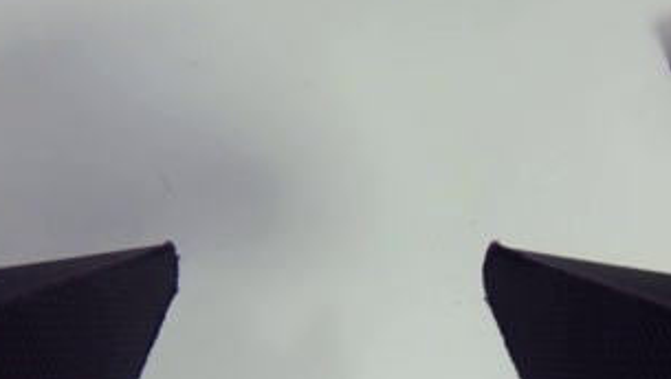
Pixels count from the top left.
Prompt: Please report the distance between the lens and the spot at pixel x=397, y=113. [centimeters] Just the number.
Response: 23.2

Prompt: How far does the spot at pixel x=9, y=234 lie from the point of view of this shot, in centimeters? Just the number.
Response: 18.0

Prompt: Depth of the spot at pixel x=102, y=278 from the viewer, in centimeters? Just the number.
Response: 7.2

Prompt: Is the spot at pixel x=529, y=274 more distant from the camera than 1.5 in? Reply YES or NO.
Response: YES

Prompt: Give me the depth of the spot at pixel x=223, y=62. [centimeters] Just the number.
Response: 22.1

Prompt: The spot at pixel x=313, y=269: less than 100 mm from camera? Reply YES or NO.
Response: NO

